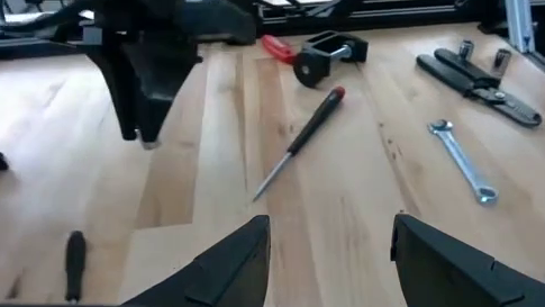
Guess how far pixel (451,242) is from the lens.
8.1 centimeters
Of pixel (330,138) and pixel (475,263), which one is farther from the camera?
Pixel (330,138)
Calculate the distance from pixel (451,205) to pixel (451,242).
21.7 centimeters
How far apart are pixel (187,55) and pixel (475,263) in real space, point to point?
26.7 centimeters
Need to know the nearer one: pixel (357,97) or pixel (451,205).
Pixel (451,205)
